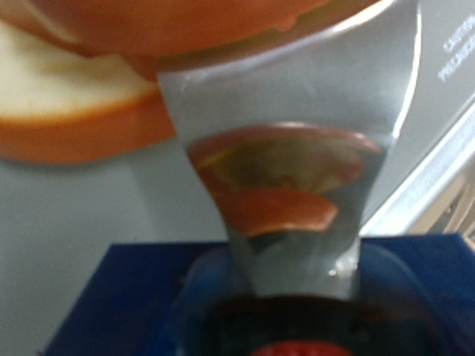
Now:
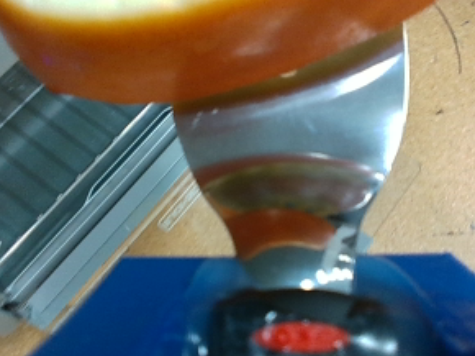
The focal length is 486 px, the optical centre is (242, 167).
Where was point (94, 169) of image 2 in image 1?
out of view
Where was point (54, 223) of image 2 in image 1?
out of view
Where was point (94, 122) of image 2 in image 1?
out of view
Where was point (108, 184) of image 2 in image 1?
out of view
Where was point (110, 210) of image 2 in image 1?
out of view
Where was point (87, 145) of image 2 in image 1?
out of view
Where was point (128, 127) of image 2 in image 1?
out of view
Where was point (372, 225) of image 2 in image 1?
out of view
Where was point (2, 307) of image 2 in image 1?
out of view
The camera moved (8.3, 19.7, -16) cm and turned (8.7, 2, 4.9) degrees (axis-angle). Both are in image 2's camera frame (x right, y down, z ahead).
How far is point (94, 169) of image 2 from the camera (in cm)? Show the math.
In image 1: out of view, so can't triangulate
Depth by eye ≈ 34.4 cm
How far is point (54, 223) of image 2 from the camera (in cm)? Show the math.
In image 1: out of view, so can't triangulate
Depth by eye ≈ 35.4 cm
